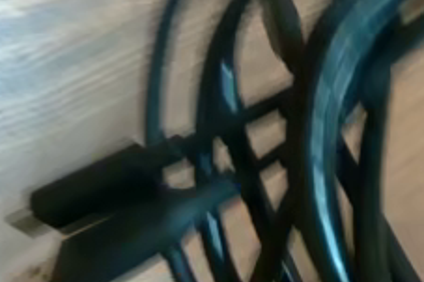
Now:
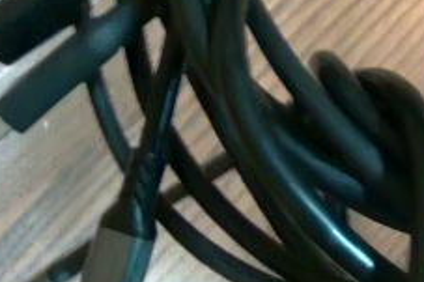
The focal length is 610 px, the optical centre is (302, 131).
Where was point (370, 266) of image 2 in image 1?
moved
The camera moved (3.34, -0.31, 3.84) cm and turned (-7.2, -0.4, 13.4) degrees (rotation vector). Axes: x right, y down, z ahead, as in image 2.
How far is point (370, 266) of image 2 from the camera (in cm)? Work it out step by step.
Same point in image 1: it moved, so can't triangulate
Depth by eye ~ 9.2 cm
